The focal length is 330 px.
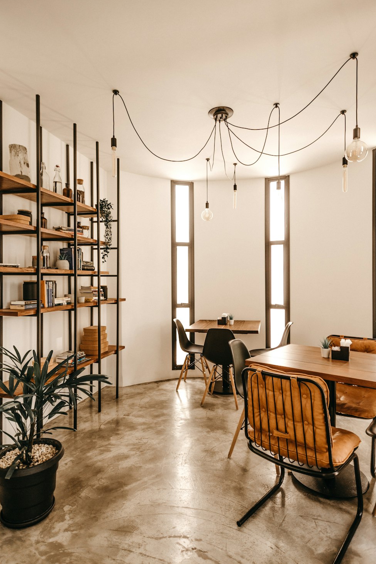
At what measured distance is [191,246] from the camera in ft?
17.2

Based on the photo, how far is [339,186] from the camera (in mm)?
4415

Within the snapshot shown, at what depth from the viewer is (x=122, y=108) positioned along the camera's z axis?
9.86ft

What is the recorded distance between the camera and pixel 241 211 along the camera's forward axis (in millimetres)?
5174

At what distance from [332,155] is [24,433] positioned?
444cm

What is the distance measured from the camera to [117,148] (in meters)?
3.91

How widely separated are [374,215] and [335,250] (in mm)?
646

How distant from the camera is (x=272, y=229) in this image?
5120 millimetres

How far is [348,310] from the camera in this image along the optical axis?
4348 millimetres

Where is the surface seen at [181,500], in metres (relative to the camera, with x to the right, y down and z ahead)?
(-0.04, 1.47, 2.19)

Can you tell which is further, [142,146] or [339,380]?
[142,146]

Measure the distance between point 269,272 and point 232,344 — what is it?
249cm

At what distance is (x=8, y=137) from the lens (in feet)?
9.58

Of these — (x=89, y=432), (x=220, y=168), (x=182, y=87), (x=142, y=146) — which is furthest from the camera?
(x=220, y=168)

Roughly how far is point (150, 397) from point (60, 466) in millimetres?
1685

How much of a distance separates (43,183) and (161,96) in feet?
4.68

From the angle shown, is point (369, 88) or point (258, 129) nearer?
point (369, 88)

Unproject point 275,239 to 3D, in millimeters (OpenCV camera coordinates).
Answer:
(1370, -656, 5104)

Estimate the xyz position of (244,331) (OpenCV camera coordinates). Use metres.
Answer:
(0.72, 0.64, 4.21)

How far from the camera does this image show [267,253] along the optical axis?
511 cm

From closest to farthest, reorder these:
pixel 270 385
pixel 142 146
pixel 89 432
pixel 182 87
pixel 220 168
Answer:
pixel 270 385 < pixel 182 87 < pixel 89 432 < pixel 142 146 < pixel 220 168

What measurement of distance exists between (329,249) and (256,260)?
1.08 m
